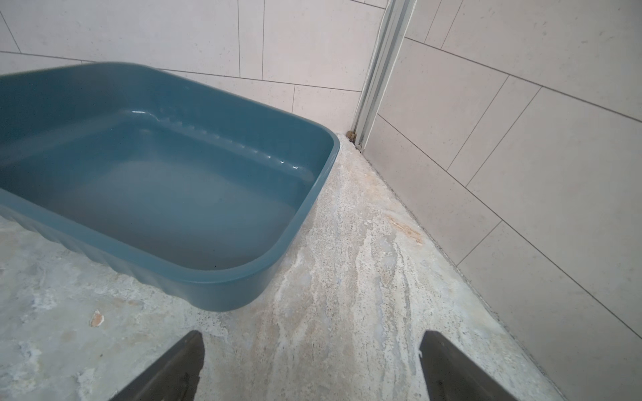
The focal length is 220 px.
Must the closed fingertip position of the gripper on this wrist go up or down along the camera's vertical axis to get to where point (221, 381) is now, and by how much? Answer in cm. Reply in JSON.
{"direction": "down", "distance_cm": 5.7}

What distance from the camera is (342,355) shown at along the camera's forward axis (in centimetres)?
17.5

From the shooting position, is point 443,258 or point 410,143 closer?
point 443,258

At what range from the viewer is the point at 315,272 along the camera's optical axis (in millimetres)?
224

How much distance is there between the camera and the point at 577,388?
0.628ft

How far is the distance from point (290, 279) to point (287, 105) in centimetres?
34.1

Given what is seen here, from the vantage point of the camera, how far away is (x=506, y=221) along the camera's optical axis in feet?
0.80

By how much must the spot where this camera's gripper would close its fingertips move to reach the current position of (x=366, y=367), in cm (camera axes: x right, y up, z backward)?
(4.1, -6.4, -7.8)

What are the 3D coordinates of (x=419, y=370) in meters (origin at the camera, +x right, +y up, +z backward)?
(0.085, -0.120, -0.178)

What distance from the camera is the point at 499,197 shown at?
25.0 cm

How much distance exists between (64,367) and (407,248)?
30.4cm

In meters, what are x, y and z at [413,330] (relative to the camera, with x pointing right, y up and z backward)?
(0.090, -0.102, -0.201)

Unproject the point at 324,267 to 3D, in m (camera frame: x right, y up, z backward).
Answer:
(0.011, -0.056, -0.230)

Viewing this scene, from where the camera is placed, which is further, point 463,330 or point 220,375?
point 463,330

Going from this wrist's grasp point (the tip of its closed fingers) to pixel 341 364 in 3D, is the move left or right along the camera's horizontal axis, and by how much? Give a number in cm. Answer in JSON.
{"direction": "right", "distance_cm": 2.1}

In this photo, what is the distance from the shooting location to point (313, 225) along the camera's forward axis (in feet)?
0.89

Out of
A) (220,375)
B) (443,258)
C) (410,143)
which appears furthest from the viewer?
(410,143)

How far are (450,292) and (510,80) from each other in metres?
0.22

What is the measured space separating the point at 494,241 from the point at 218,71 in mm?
457

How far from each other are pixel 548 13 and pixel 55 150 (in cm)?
53.1

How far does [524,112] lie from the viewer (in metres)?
0.23

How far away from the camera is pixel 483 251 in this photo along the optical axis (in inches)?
10.50

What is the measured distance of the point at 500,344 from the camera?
8.36 inches

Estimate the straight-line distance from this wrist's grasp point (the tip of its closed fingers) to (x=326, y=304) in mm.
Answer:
112

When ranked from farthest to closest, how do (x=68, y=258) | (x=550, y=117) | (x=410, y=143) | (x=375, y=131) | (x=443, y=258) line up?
(x=375, y=131)
(x=410, y=143)
(x=443, y=258)
(x=550, y=117)
(x=68, y=258)

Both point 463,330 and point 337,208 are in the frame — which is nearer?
point 463,330

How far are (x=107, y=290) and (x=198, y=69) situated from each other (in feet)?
1.08
